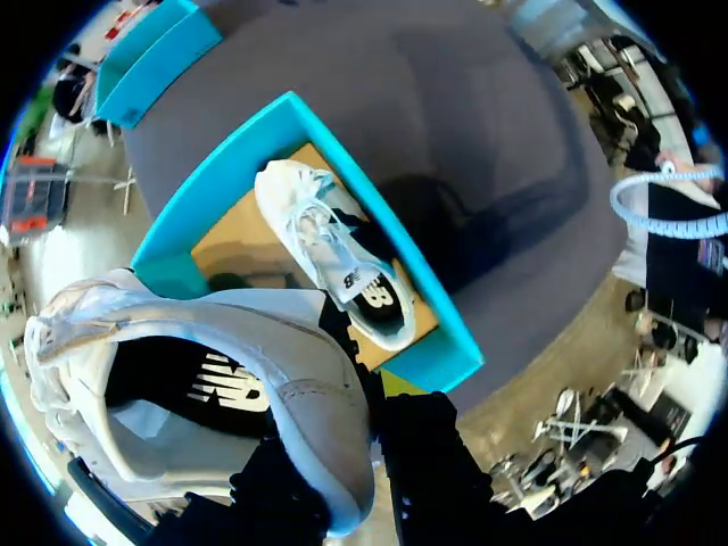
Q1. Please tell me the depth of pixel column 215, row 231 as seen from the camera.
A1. 0.338 meters

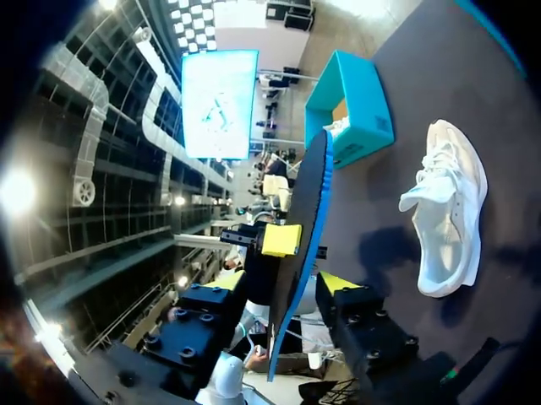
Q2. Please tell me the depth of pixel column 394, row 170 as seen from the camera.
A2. 0.381 meters

